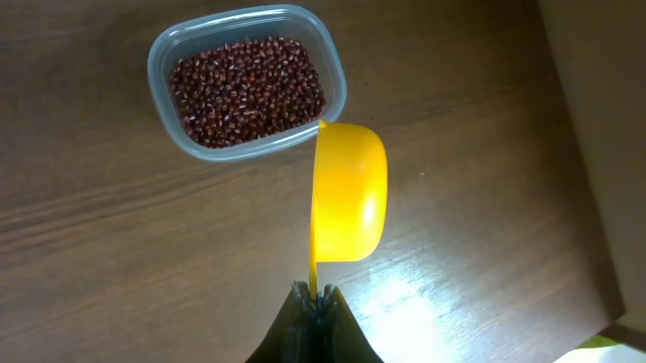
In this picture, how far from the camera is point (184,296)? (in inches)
Approx. 12.7 in
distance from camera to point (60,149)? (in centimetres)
Approx. 29.7 cm
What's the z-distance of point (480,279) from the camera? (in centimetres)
Approx. 42.6 cm
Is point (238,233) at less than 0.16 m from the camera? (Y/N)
N
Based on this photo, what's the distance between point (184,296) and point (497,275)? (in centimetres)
Approx. 38.7 cm
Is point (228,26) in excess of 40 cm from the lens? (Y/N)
N
